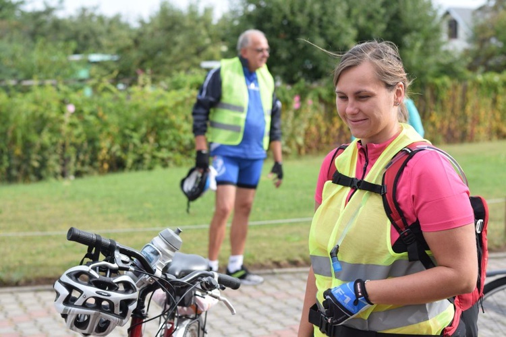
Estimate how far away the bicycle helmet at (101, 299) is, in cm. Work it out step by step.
Edge pixels: (54, 299), (137, 299)
True span ≈ 26.1 cm
Apparent span = 137 - 54 = 83 px
Focal length ≈ 730 px
Depth = focal length * true span / apparent span = 730 * 26.1 / 83 = 229.6 cm
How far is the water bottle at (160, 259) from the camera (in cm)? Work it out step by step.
Edge pixels: (178, 227), (137, 286)
True span ≈ 27.0 cm
Apparent span = sqrt((178 - 137)^2 + (286 - 227)^2) = 72 px
Depth = focal length * true span / apparent span = 730 * 27.0 / 72 = 273.8 cm
